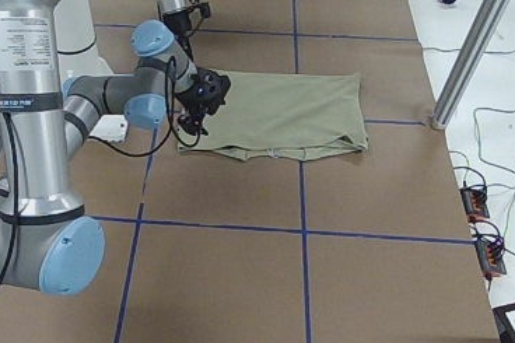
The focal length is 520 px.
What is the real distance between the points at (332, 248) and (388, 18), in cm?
99.5
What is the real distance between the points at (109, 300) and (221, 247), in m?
0.284
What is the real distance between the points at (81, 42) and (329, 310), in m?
0.862
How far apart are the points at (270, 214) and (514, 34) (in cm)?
132.6
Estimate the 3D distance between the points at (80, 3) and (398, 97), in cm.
91.6
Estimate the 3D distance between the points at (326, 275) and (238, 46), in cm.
86.4
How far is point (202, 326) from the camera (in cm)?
109.0
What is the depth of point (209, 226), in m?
1.241
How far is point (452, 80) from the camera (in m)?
1.315
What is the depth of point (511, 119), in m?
1.617
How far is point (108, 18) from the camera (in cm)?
173.2
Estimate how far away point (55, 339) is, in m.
1.072
